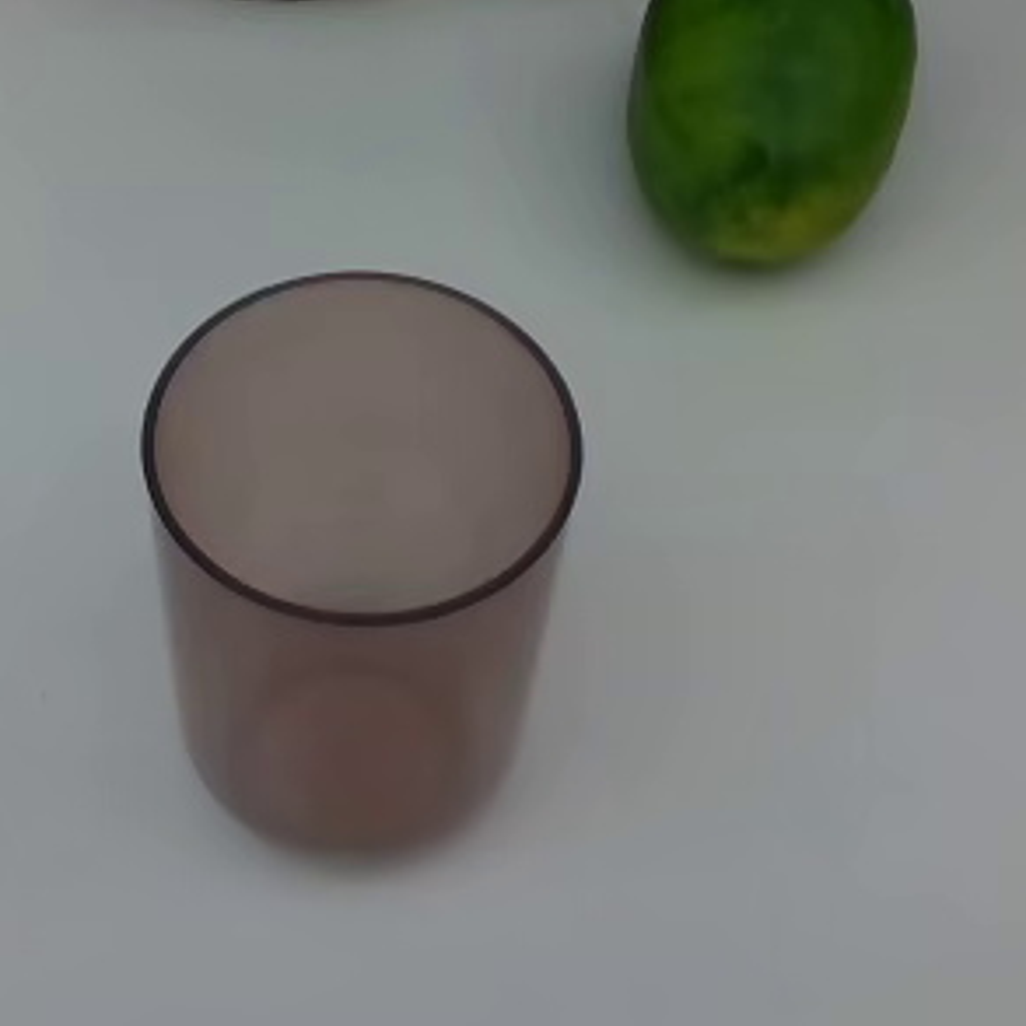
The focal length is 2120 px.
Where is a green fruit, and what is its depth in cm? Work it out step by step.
Pixel: (772, 96)
Opposite edges: (636, 78), (905, 123)
Apparent size = √((905 − 636)² + (123 − 78)²) = 273 px
Physical size ≈ 5.8 cm
Distance from the camera = focal length × physical size ÷ apparent size = 2120 × 5.8 ÷ 273 = 45.0 cm
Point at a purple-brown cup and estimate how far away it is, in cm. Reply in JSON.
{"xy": [365, 562], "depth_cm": 38.9}
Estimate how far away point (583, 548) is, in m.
0.45
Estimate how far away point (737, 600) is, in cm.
43.8
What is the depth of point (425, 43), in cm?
53.6
